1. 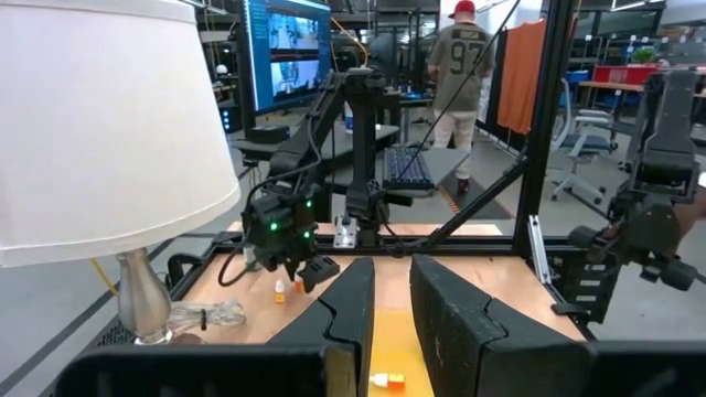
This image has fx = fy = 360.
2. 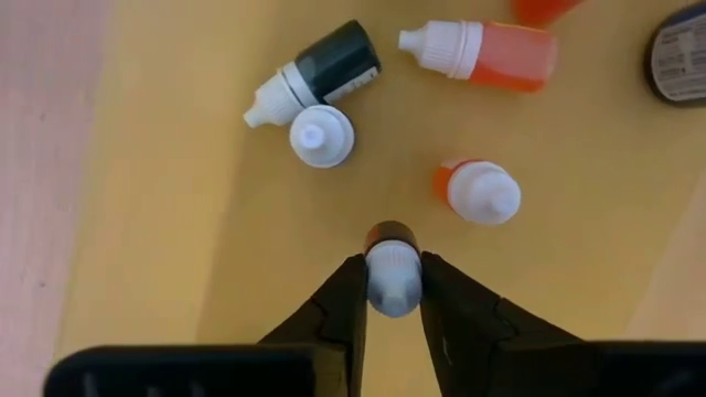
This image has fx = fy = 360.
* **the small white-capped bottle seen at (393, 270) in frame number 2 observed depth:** 0.09 m
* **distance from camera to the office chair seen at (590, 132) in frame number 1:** 3.44 m
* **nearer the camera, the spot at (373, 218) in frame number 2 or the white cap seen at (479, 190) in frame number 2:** The white cap seen at (479, 190) in frame number 2
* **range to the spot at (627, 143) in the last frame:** 0.13 m
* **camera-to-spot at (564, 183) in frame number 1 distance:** 3.26 m
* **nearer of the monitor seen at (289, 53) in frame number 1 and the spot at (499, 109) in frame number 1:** The monitor seen at (289, 53) in frame number 1
